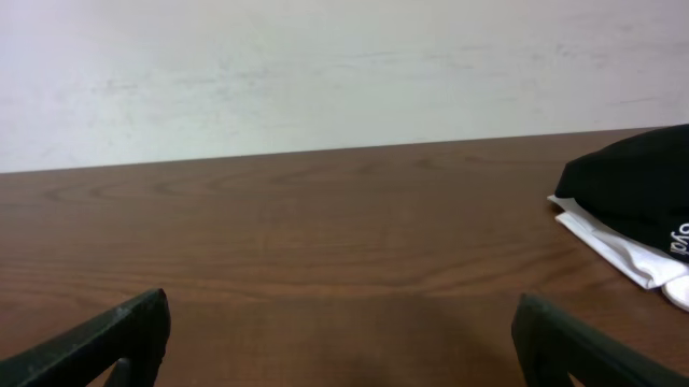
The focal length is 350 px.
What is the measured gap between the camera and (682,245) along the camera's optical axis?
0.277 m

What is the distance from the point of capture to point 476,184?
0.467 meters

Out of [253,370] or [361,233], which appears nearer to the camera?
[253,370]

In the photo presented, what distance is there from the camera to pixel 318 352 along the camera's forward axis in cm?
27.6

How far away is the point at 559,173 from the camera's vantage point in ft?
1.541

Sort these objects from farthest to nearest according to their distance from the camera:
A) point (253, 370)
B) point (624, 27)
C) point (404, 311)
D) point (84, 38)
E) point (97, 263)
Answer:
point (84, 38)
point (624, 27)
point (97, 263)
point (404, 311)
point (253, 370)

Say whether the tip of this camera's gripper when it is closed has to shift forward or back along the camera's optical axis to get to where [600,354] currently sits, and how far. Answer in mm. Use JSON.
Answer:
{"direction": "back", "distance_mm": 30}

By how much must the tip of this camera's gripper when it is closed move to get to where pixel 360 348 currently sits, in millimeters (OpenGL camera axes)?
(15, -89, -179)

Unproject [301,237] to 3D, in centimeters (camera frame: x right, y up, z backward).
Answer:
(-4.6, -5.3, -40.6)

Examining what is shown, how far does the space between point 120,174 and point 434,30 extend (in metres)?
0.579

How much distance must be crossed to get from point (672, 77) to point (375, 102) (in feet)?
1.480

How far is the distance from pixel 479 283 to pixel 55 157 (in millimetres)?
778

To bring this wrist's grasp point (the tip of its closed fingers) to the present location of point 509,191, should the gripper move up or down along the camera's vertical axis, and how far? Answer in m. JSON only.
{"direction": "up", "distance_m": 0.035}

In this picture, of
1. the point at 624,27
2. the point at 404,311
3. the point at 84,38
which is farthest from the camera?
the point at 84,38

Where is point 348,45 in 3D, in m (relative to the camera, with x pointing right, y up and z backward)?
(0.011, 0.224, -0.534)

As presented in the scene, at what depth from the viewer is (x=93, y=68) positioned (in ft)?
1.886

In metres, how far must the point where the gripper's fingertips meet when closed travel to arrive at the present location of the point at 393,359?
0.197

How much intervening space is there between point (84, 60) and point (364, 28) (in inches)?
18.16

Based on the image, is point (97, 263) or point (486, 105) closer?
point (97, 263)

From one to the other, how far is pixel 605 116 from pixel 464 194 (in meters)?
0.320

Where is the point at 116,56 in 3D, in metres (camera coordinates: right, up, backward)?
(-0.365, 0.221, -0.563)

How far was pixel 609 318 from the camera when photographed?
0.899ft

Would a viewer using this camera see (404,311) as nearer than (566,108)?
Yes

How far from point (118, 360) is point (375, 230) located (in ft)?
1.113

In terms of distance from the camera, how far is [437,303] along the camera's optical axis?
0.305m

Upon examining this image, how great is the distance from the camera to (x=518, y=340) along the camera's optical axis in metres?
0.094

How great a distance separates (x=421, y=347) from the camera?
270mm
